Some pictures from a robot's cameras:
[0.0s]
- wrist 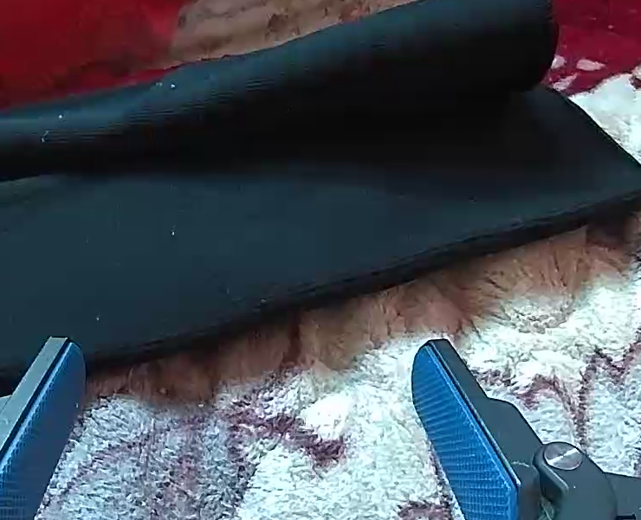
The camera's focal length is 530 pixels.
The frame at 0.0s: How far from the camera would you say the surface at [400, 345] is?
16.3 cm
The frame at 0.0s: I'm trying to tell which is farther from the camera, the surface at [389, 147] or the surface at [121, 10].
the surface at [121, 10]
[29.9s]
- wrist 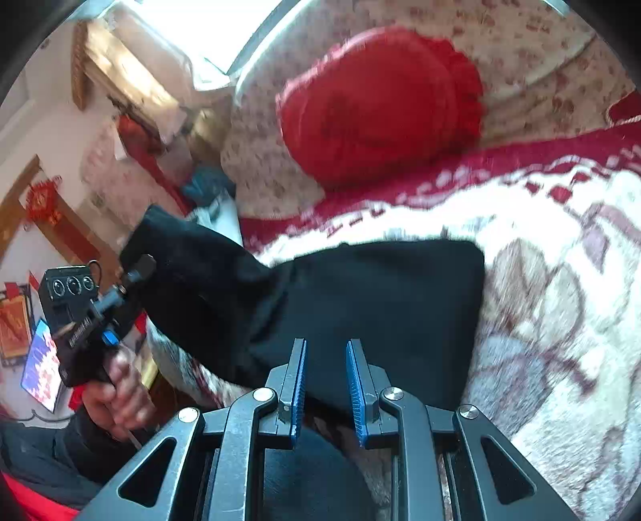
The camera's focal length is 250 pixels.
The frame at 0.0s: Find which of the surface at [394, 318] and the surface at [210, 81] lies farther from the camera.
the surface at [210, 81]
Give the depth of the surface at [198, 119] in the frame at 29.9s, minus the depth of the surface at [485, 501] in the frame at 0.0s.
91.1 cm
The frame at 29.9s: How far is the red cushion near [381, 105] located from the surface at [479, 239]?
29.1 cm
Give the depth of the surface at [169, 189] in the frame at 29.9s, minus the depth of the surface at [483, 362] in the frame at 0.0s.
84.6 cm
